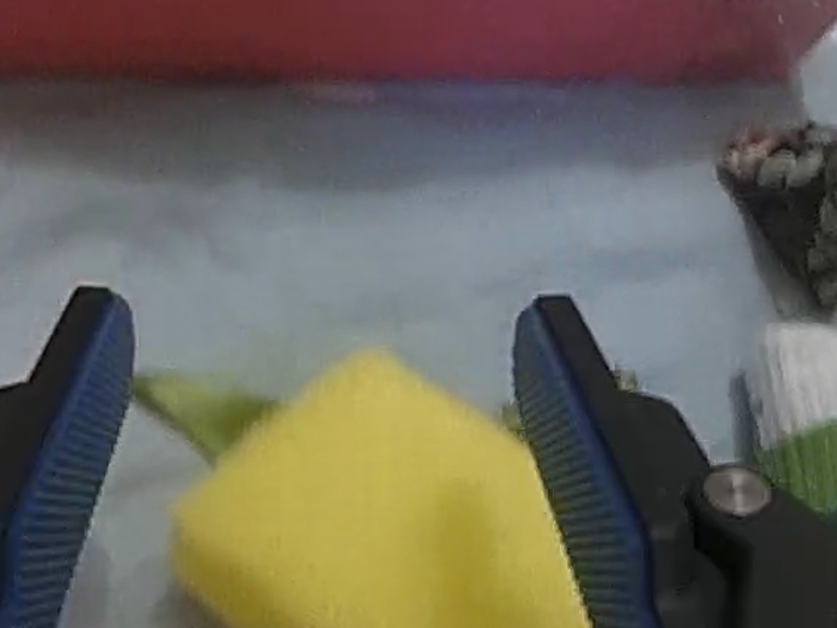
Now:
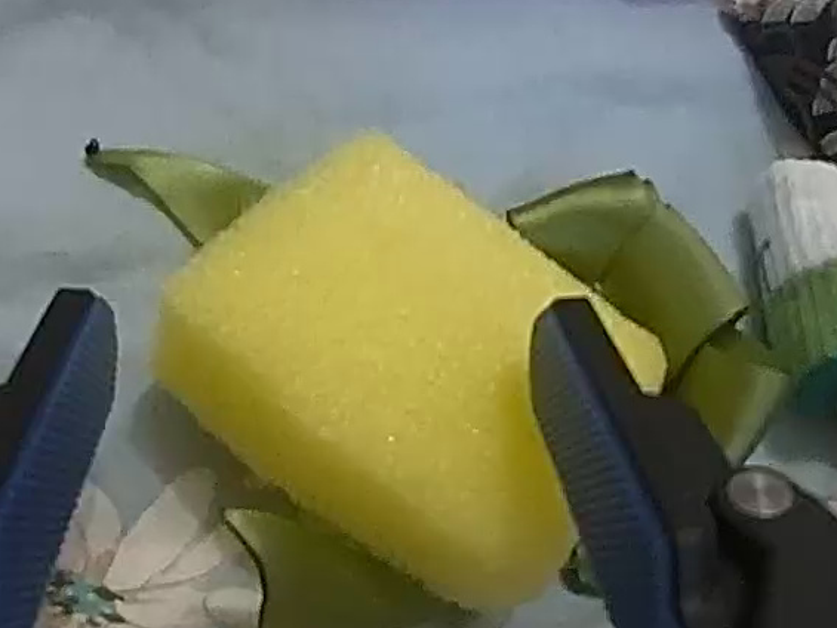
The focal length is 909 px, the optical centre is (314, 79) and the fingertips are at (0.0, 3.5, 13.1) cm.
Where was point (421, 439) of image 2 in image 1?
[421, 613]
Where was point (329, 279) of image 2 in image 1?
[333, 480]
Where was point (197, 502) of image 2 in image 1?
out of view
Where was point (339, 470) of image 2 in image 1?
out of view
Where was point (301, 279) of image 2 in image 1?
[307, 482]
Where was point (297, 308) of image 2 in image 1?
[304, 509]
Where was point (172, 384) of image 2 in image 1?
[194, 585]
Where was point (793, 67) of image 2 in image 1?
[788, 223]
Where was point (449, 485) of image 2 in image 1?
out of view
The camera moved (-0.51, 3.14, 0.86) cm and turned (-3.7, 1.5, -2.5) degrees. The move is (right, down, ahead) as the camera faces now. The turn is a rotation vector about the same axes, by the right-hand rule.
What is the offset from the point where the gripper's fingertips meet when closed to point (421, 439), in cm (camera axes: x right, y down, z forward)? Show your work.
Match in image 1: (421, 613)
Lens distortion: too large to triangulate
Depth by eye ≈ 11.5 cm
Right of the camera ≈ 1.4 cm
Down from the camera ≈ 4.8 cm
From the fingertips = (right, down, depth) - fingertips = (1.4, 4.8, 11.5) - (0.0, 3.5, 13.1) = (1.4, 1.3, -1.6) cm
Is that point where the fingertips would close? yes
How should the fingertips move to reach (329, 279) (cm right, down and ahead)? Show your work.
Match in image 1: (333, 480)
Lens distortion: too large to triangulate
Depth by eye ≈ 12.6 cm
Right of the camera = (x - centre x) * depth / focal length = (329 - 314) * 12.6 / 909 = 0.2 cm
Down from the camera = (y - centre y) * depth / focal length = (279 - 79) * 12.6 / 909 = 2.8 cm
From the fingertips = (right, down, depth) - fingertips = (0.2, 2.8, 12.6) - (0.0, 3.5, 13.1) = (0.2, -0.7, -0.5) cm
Is that point where the fingertips would close? yes
